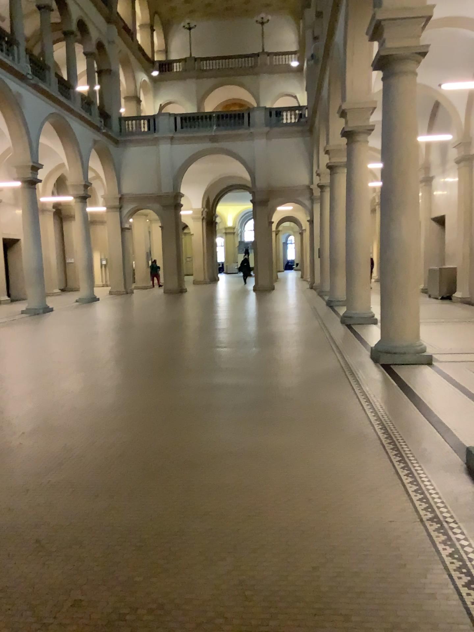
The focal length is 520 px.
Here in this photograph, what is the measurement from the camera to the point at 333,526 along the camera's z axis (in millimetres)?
2980

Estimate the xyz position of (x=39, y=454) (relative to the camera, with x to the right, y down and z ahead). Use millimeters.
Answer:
(-1557, 1151, 4148)

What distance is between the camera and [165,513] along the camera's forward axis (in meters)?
3.19

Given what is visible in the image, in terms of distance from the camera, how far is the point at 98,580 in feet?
8.30

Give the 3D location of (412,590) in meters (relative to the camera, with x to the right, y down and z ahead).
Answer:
(0.81, 1.29, 2.40)

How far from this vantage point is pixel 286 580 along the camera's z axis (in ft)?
8.20

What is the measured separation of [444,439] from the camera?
13.6 ft

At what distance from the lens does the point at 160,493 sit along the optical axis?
3.45m

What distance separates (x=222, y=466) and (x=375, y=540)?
1353mm

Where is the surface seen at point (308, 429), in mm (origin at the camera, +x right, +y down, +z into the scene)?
(633, 1051, 4562)

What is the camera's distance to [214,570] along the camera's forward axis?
2596 mm

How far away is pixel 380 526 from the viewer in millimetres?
2959

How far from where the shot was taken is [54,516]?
320 centimetres

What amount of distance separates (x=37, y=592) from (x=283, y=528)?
132cm
